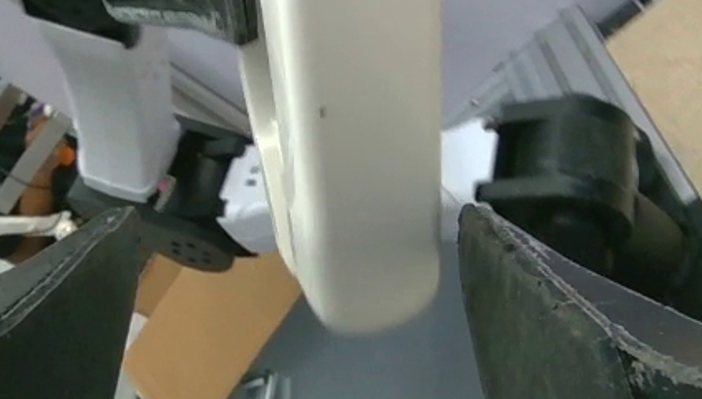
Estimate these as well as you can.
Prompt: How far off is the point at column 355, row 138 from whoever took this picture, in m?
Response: I'd say 0.126 m.

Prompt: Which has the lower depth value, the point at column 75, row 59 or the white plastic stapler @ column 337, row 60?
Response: The white plastic stapler @ column 337, row 60 is closest.

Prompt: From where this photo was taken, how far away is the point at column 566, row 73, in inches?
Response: Roughly 25.0 in.

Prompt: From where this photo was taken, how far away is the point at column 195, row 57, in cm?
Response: It's about 67.0 cm away.

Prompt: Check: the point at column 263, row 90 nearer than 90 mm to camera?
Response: no

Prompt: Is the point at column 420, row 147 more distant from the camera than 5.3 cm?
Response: yes

